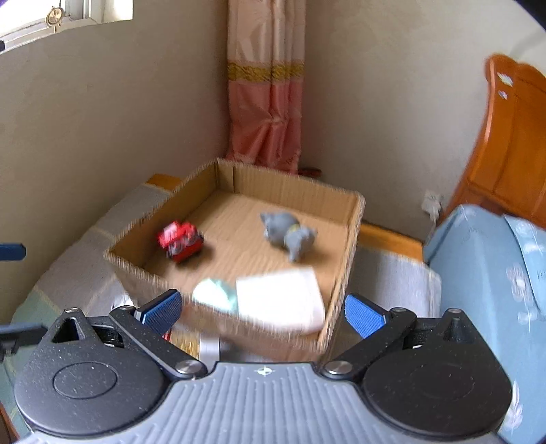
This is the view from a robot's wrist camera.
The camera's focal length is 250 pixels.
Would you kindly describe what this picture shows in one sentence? An open box with a few small red, grey, white and pale items inside sits in a room, with a reddish curtain behind it and dark gripper fingers in the foreground.
Compute the depth of the point at (x=454, y=157) in camera coordinates. (in centimetres) Digits only. 79.8
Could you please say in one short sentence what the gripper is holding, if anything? The gripper does not appear to be holding anything.
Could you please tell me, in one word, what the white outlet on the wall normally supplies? Electricity
Camera distance of the box at (x=351, y=246) (centimetres)? Digits only. 27.6
Can you estimate how far the point at (x=393, y=199) is from the point at (x=454, y=157) (centimetres)? Digits only. 35.5
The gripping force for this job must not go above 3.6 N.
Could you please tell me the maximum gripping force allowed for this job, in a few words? 3.6 N at most
